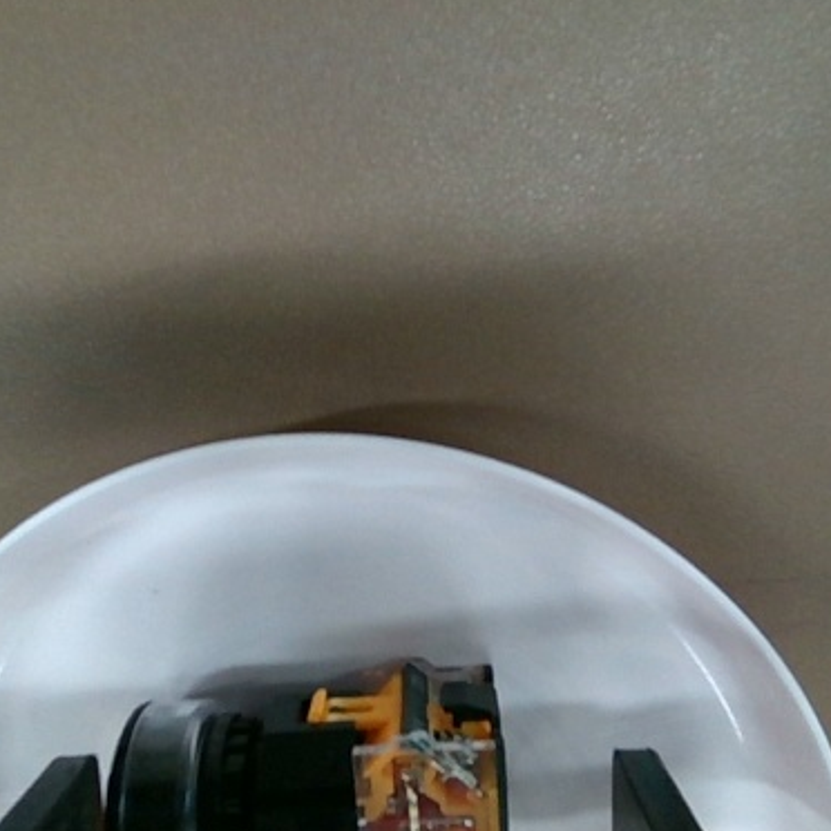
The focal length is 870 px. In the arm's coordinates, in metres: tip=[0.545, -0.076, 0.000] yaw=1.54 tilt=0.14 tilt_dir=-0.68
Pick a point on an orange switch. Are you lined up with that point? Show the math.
Orange switch: at (342, 796)
Going straight down, the gripper lands at: (356, 767)
Offset right in the image ≈ 0.001 m
Offset up in the image ≈ 0.007 m (measured parallel to the ground, though from here the point appears below the landing spot)
Image right, in the arm's axes = (cos(yaw), sin(yaw)) = (cos(1.54), sin(1.54)) = (0.031, 1.000)
Image up, in the arm's axes = (-sin(yaw), cos(yaw)) = (-1.000, 0.031)
Move = offset right × image right + offset up × image up = 0.001 × (0.031, 1.000) + 0.007 × (-1.000, 0.031) = (-0.007, 0.001) m
Target = tip + move = (0.545, -0.076) + (-0.007, 0.001) = (0.538, -0.075) m
Distance to move = √((-0.007)² + 0.001²) = 0.007 m
Lined up (within 0.02 m)? 0.007 < 0.02, so yes
